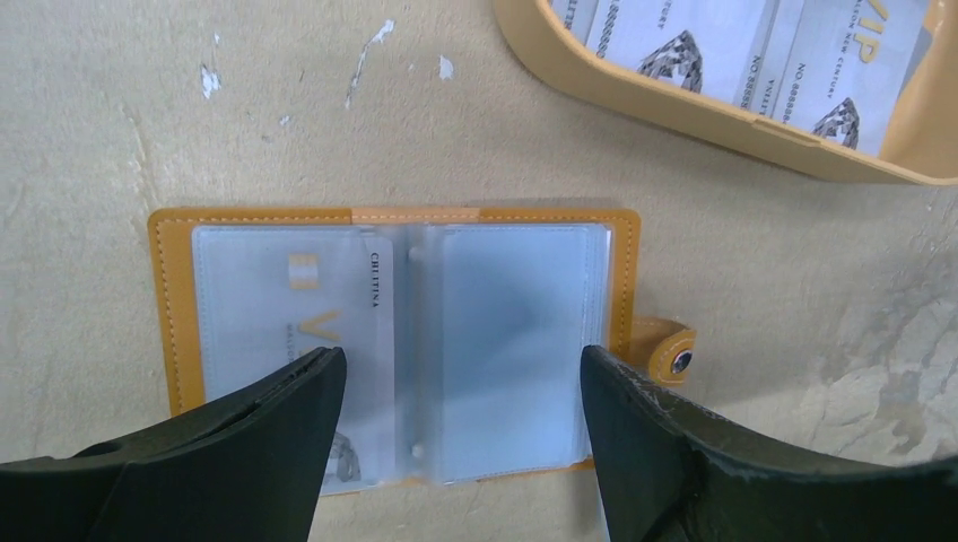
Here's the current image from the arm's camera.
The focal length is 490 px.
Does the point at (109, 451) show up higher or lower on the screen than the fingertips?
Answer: lower
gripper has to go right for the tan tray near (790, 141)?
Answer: yes
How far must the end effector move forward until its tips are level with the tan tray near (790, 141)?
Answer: 4.7 centimetres
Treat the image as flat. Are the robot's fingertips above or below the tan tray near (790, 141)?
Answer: below
